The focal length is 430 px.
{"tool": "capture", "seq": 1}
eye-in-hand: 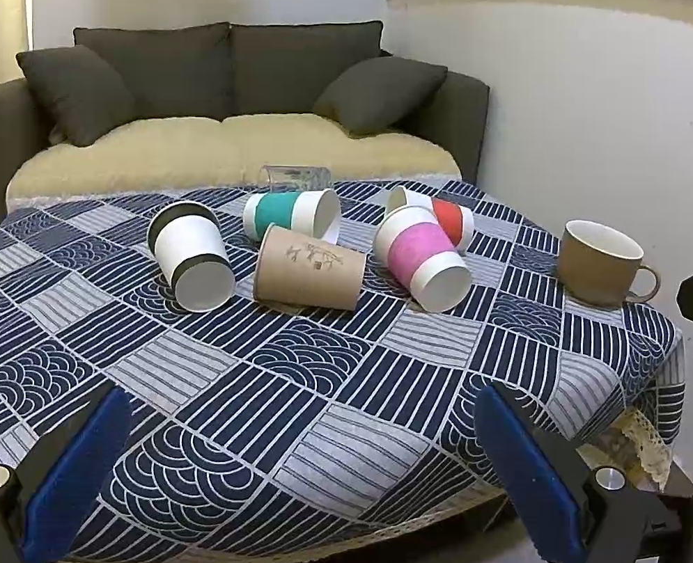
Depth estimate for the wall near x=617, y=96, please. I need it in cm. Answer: 69.0 cm
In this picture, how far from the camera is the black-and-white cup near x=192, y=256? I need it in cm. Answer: 33.7 cm
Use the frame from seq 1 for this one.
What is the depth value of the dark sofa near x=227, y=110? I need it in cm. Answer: 131.8 cm
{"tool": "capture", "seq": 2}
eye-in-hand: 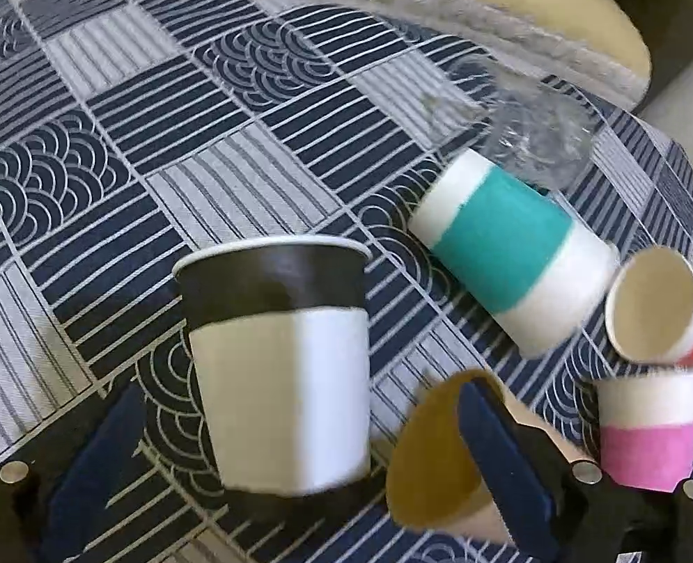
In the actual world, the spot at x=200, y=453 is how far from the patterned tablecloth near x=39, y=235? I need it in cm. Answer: 13.0 cm
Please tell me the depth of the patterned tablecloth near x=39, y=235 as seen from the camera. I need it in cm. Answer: 17.0 cm
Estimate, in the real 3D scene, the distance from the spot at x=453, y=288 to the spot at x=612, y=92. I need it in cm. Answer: 73.4 cm
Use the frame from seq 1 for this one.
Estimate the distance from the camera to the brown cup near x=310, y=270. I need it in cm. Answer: 34.8 cm
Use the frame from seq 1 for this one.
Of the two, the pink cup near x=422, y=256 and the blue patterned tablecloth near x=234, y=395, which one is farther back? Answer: the pink cup
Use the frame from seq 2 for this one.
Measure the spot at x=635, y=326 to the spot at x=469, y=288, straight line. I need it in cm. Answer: 14.0 cm
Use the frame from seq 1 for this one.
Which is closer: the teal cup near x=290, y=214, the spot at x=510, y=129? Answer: the teal cup near x=290, y=214
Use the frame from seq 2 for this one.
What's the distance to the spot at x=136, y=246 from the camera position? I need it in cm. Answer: 18.5 cm
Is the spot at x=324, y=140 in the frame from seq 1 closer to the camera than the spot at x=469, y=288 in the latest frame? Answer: no
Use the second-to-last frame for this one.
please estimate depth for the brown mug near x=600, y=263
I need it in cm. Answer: 39.4 cm
